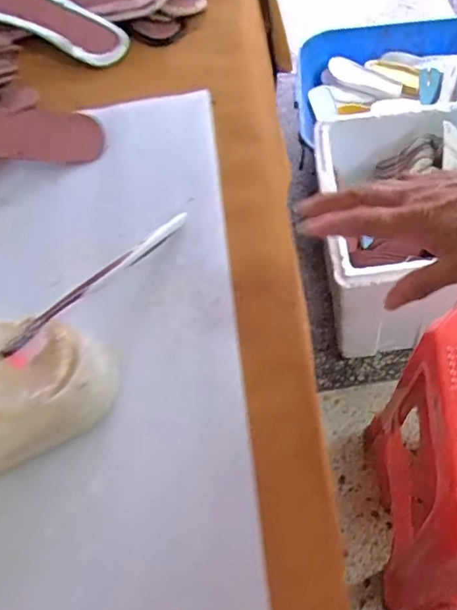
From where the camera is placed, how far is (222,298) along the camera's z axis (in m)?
0.411

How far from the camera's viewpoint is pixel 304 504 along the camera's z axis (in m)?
0.340

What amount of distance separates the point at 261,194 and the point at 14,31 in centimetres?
34.5

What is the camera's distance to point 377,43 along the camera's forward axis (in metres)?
1.342

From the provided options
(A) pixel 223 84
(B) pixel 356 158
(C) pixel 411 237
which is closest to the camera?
(C) pixel 411 237

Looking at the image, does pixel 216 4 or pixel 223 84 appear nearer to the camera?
pixel 223 84

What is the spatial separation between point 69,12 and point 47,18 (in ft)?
0.076

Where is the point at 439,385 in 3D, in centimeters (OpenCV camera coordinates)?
(24.3, 9.3, 56.0)

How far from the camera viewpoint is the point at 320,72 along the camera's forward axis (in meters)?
1.358

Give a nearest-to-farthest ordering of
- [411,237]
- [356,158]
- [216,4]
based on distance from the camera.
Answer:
1. [411,237]
2. [216,4]
3. [356,158]

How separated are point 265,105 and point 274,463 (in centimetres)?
36.7

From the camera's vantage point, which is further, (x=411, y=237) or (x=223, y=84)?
(x=223, y=84)

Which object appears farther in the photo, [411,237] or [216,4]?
[216,4]

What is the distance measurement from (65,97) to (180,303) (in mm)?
284

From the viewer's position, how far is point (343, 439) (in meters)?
1.068

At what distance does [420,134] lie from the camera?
3.548 feet

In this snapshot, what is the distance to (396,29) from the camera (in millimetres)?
1321

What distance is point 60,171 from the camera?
0.506 meters

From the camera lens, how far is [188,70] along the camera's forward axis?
57.1 centimetres

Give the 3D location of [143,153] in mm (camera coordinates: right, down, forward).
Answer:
(-70, -131, 508)

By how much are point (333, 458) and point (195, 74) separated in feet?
2.515

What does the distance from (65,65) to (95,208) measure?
199mm

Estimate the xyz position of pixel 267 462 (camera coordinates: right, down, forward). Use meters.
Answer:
(0.029, 0.111, 0.353)
